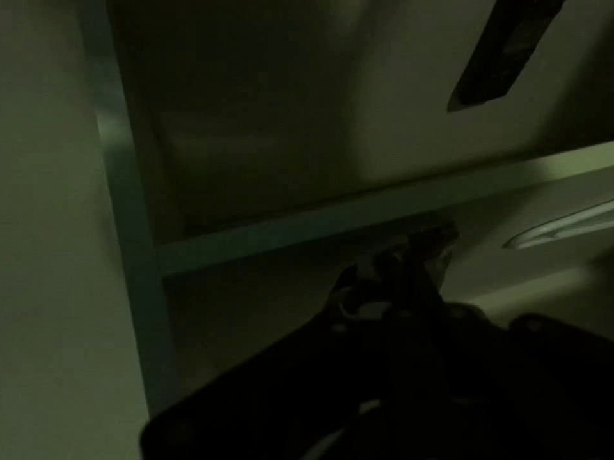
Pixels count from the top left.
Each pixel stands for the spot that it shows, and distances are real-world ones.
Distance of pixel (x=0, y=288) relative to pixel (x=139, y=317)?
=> 0.44 m.
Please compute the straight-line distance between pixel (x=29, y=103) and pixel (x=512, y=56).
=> 0.38 m.
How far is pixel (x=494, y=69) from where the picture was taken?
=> 0.42 m.
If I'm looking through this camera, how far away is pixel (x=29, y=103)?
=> 0.34 m.
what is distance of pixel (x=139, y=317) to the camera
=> 0.18 m.
